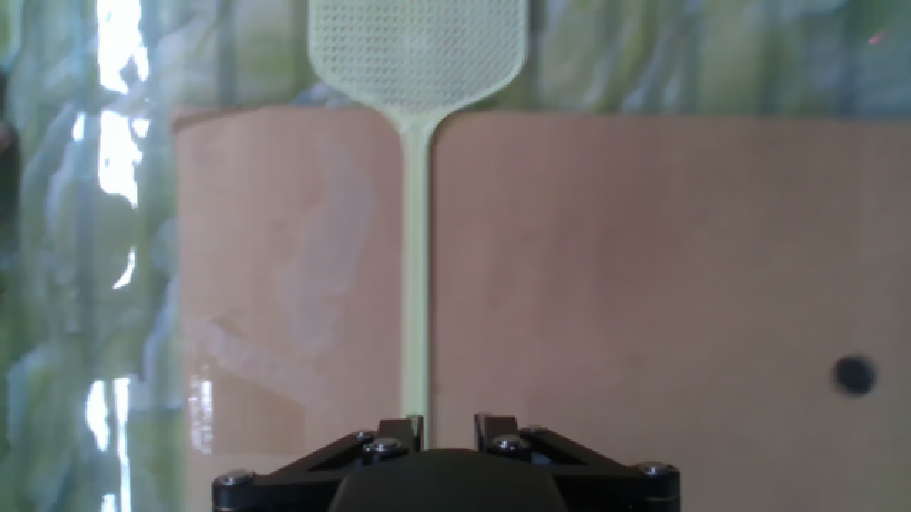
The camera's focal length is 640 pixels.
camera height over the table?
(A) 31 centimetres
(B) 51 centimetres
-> (A)
